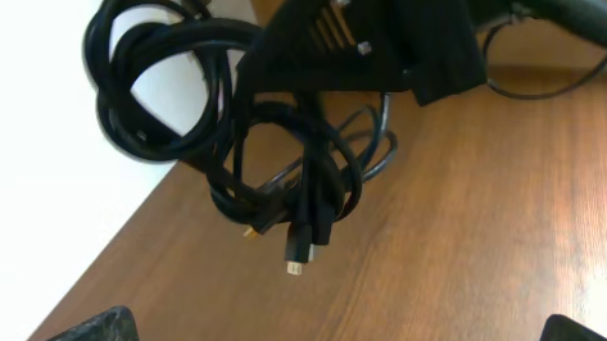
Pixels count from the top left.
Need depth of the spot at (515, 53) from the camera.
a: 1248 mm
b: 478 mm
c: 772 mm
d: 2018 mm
c
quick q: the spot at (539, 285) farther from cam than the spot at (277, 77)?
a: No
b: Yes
b
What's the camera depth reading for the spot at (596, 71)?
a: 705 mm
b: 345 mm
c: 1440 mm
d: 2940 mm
a
